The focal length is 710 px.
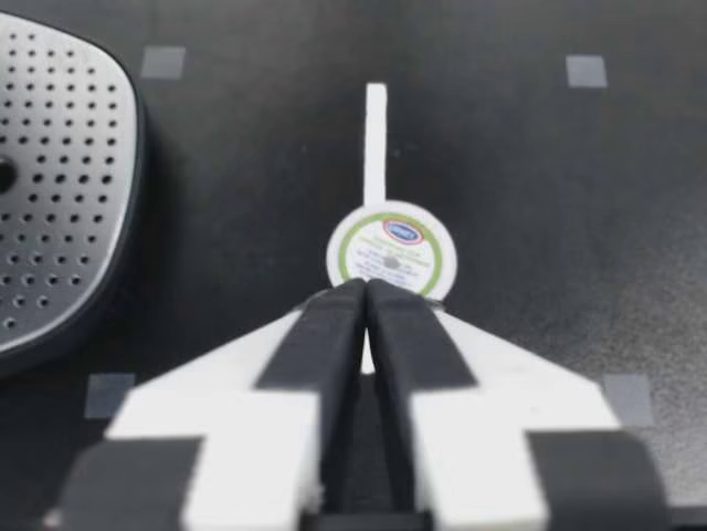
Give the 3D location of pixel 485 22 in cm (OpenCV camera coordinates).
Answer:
(5.6, -12.1, 35.7)

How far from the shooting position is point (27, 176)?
294 mm

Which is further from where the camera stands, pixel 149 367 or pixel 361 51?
pixel 361 51

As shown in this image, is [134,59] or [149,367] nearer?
[149,367]

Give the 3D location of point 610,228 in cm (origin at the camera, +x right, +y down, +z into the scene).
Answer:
(10.6, -1.5, 31.8)

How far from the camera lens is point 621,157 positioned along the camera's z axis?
0.330m

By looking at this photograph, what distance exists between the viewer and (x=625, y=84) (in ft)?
1.130

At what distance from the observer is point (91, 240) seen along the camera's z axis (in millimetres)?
287

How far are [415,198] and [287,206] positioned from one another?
5.8cm

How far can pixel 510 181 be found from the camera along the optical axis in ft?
1.068

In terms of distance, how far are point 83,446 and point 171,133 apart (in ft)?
0.477

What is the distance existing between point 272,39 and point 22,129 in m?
0.124

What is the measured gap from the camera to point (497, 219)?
31.9 centimetres

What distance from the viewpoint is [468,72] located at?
1.134 feet

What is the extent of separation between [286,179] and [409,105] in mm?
70

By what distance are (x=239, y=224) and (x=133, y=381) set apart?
81 millimetres

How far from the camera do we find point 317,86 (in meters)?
0.342

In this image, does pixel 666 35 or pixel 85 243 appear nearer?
pixel 85 243

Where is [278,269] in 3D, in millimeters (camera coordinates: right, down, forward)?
(-42, 3, 309)

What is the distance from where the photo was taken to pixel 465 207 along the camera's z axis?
0.321m

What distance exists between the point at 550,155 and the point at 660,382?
0.113 metres
